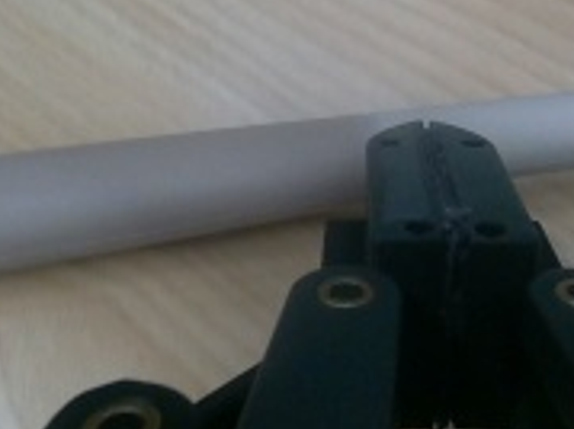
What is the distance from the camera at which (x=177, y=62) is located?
0.476 feet

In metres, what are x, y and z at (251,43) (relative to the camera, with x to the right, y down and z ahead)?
(-0.007, -0.036, 0.146)

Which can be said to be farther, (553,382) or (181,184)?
(181,184)

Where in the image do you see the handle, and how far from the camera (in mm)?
(158,180), 113 mm

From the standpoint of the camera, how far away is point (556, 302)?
0.070 meters

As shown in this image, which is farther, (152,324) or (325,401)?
(152,324)

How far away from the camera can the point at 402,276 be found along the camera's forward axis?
78 millimetres

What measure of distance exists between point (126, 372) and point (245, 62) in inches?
2.55

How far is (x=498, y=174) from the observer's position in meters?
0.085

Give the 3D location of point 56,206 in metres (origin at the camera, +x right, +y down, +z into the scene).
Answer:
(-0.036, -0.002, 0.115)

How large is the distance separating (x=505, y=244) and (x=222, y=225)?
52 millimetres

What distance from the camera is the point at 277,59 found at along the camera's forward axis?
14.3 cm

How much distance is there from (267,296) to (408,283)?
0.045 m

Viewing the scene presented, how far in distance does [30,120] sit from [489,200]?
0.318 feet

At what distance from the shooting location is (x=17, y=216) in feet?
0.379

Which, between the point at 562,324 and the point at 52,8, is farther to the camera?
the point at 52,8

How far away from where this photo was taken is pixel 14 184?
117 mm

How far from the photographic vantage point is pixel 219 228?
0.115 meters
